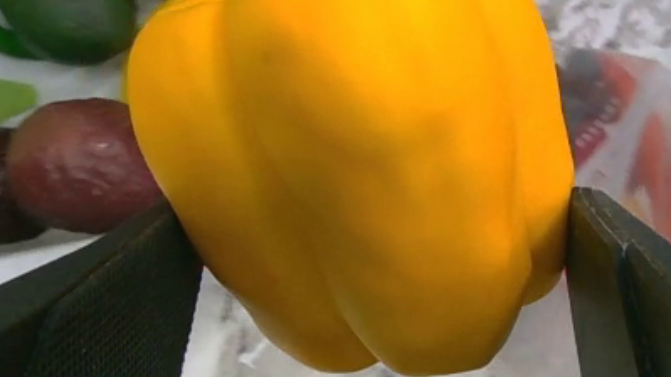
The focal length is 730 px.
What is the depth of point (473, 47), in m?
0.11
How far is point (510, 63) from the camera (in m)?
0.12
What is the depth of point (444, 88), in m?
0.11
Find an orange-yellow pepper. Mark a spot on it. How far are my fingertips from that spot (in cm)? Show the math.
Where the fingertips would meet: at (384, 204), depth ≈ 14.9 cm
Orange-yellow pepper: at (342, 83), depth ≈ 10.4 cm
Forward = object depth - fingertip depth = 10.4 - 14.9 = -4.5 cm
Right of the fingertips ≈ -0.4 cm
Down from the fingertips ≈ -2.3 cm
Total distance = sqrt(forward^2 + right^2 + down^2) = sqrt((-4.5)^2 + (-0.4)^2 + (-2.3)^2) = 5.1 cm
